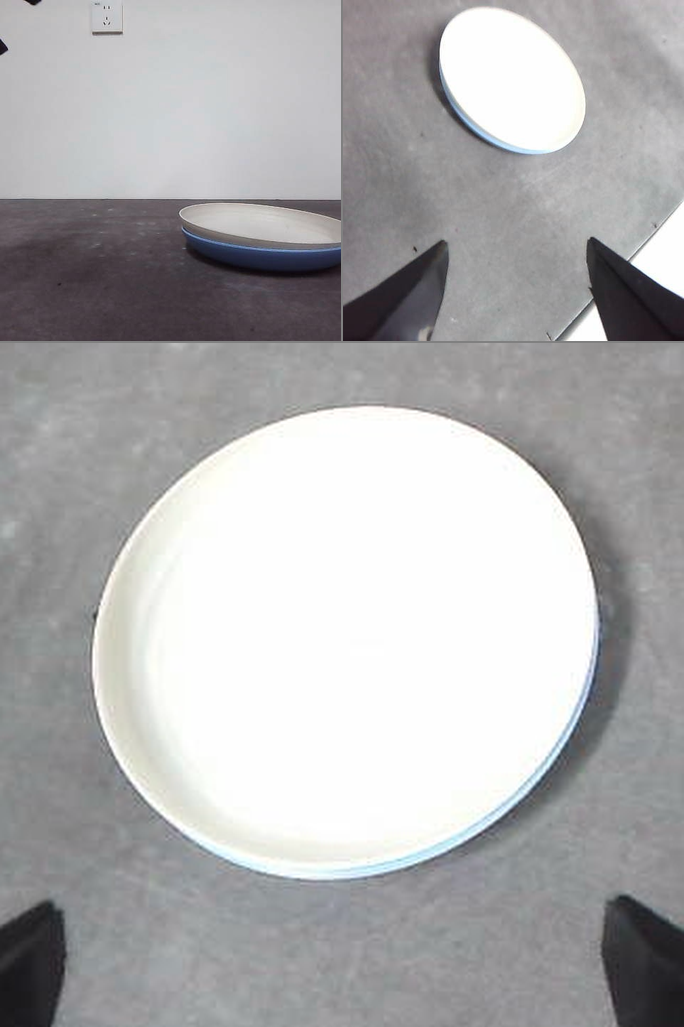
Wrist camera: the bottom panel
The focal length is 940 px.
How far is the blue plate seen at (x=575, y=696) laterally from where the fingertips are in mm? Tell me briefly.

Looks like 89 mm to the right.

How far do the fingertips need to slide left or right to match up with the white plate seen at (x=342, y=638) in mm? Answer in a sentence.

That's 4 mm to the right.

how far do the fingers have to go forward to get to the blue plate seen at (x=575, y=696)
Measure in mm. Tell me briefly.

Close to 221 mm.

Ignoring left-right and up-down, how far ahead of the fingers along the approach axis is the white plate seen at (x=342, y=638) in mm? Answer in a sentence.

It's 282 mm.

